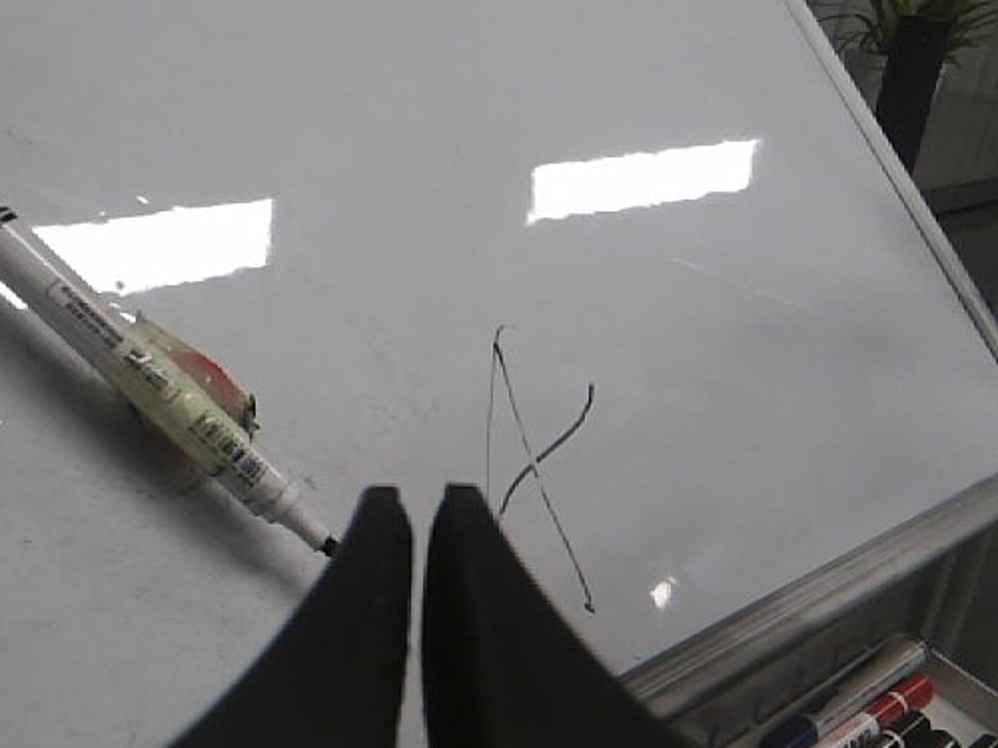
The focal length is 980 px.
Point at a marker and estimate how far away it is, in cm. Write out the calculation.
Location: (128, 352)
Endpoints: (131, 402), (174, 358)
Apparent span = √((174 - 131)² + (402 - 358)²) = 62 px
Physical span ≈ 1.6 cm
Depth = focal length × physical span / apparent span = 980 × 1.6 / 62 = 25.3 cm
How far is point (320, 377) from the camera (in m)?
0.316
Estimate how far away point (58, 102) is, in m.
0.312
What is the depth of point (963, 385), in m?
0.512
